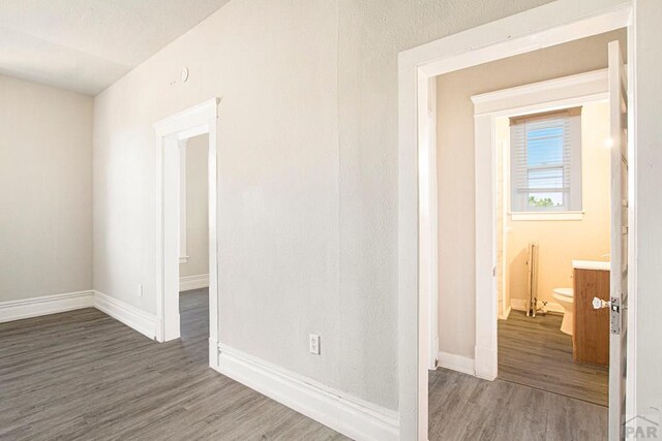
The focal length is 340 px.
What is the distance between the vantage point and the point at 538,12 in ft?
4.55

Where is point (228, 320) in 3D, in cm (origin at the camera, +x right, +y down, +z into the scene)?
(-83, 81, 275)

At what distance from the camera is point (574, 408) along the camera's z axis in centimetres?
221

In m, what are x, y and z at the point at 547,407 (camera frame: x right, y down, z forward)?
(1.41, 1.21, 2.22)

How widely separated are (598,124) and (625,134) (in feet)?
10.8

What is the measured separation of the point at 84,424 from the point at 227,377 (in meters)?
0.92

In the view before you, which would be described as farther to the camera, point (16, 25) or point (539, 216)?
point (539, 216)

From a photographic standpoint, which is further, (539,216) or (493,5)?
(539,216)

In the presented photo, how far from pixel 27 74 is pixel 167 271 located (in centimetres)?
310

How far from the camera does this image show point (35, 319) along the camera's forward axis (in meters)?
4.27

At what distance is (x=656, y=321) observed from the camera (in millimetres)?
1181

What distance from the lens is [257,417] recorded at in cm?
215

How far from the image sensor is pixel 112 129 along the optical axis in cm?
439

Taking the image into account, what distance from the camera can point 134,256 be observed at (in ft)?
12.9

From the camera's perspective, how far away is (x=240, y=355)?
8.66 ft

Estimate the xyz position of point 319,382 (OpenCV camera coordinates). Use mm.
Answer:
(-74, 1010, 2131)

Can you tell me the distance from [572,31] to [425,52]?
1.94 ft

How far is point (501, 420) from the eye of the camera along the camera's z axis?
209cm

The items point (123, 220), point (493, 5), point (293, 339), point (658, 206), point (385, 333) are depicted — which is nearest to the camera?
point (658, 206)

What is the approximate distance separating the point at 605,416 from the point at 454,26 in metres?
2.44

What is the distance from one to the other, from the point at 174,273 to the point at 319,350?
2.10m

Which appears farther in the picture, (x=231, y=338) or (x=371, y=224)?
(x=231, y=338)

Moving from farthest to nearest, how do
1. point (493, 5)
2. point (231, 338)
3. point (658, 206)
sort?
point (231, 338)
point (493, 5)
point (658, 206)
